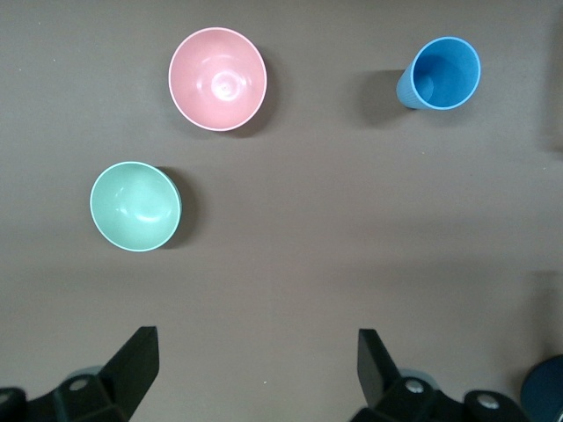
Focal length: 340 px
The bowl at pixel (217,69) appears at a camera distance of 0.499m.
To center on the bowl at pixel (217,69), the arm must translate left.
For pointing at the bowl at pixel (217,69), the required shift in the wrist image is up.
